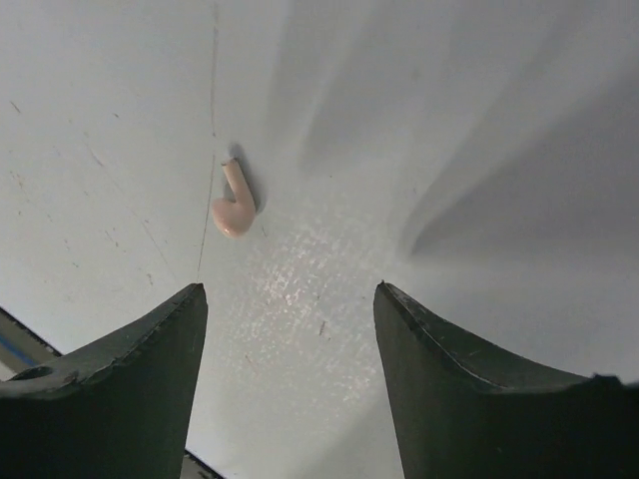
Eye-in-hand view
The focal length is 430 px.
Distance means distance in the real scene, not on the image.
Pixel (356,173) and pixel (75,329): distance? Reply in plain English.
Pixel (356,173) and pixel (75,329) sit about 282 mm from each other.
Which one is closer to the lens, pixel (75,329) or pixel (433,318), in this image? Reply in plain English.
Of pixel (75,329) and pixel (433,318), the lower depth value goes to pixel (433,318).
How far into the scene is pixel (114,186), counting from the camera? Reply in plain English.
Pixel (114,186) lies at roughly 204 mm from the camera.
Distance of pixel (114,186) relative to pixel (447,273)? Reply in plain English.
Measured point to point, pixel (447,273) and pixel (114,186) are 159 mm apart.
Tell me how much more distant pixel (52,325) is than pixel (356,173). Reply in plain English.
Relative to pixel (356,173), pixel (52,325) is further back by 194 mm.
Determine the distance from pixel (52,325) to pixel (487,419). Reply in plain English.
The distance from pixel (52,325) to pixel (487,419) is 370 mm.
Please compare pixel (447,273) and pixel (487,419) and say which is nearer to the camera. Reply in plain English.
Measured from the camera, the closer of pixel (447,273) and pixel (487,419) is pixel (487,419).
